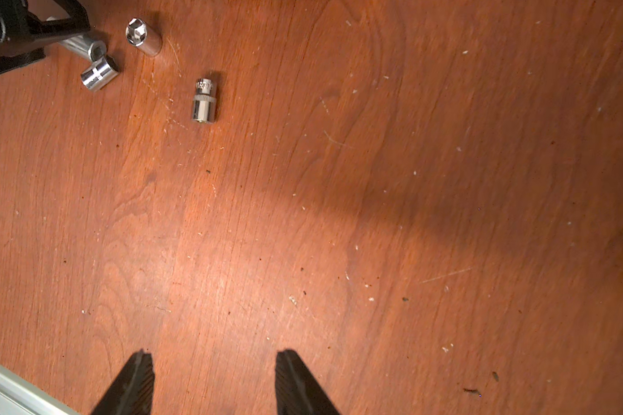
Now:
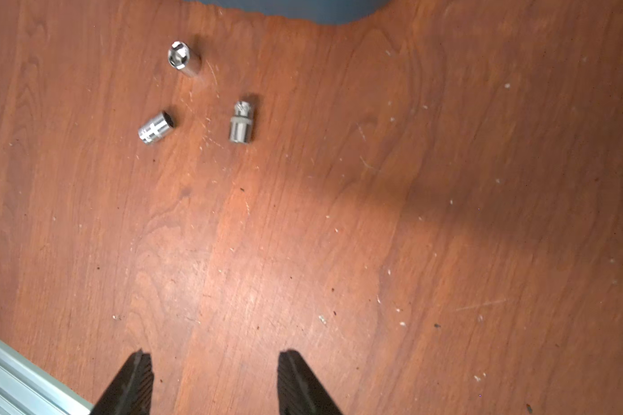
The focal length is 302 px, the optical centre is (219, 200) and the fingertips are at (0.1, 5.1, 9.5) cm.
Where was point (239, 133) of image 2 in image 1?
[201, 111]
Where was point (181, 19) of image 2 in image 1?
out of view
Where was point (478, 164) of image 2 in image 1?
[439, 133]
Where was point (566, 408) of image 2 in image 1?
[530, 372]
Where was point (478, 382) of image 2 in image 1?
[446, 353]
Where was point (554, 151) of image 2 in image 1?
[511, 116]
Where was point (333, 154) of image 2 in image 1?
[298, 130]
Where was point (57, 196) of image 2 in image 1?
[19, 188]
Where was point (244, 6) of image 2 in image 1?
out of view
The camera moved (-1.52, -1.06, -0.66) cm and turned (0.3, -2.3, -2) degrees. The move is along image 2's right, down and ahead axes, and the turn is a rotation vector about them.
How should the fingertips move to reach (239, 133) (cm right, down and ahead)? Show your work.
In image 1: (201, 111)
Lens distortion: small
Without the rotation = (201, 111) rotated by (-0.3, 2.3, 2) degrees = (216, 112)
Disparity in x = 216 - 239 = -23 px
Pixels from centre = 216 - 219 = -3 px
Depth = (focal length * move right - pixels from centre * move ahead) / disparity = (302 * (-1.52) - (-3) * (-0.66)) / (-23) = (-459.04 - 1.98) / (-23) = -461.02 / (-23) = 20.0 cm
Right of the camera ~ 1.4 cm
Down from the camera ~ -4.2 cm
From the fingertips = (right, down, depth) - fingertips = (1.4, -4.2, 20.0) - (0.1, 5.1, 9.5) = (1.3, -9.3, 10.5) cm
Between the fingers? no
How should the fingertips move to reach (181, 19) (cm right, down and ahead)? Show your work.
In image 1: out of view, so can't triangulate
Estimated depth ~ 22.6 cm
Right of the camera ~ -2.8 cm
Down from the camera ~ -12.6 cm
From the fingertips = (right, down, depth) - fingertips = (-2.8, -12.6, 22.6) - (0.1, 5.1, 9.5) = (-2.9, -17.7, 13.1) cm
Between the fingers? no
